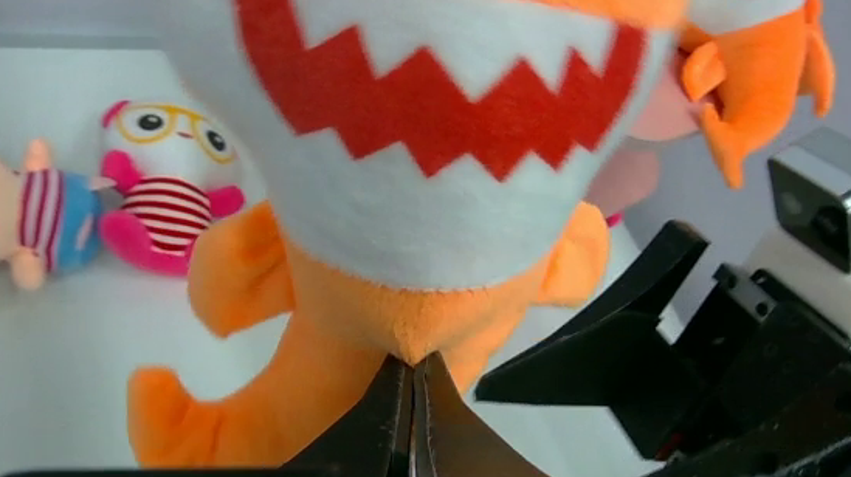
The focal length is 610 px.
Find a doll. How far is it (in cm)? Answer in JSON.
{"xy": [169, 160], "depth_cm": 55.8}
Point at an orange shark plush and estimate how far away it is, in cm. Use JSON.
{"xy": [754, 41], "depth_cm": 44.3}
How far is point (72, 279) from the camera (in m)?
0.541
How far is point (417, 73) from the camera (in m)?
0.097
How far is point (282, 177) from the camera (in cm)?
11.7
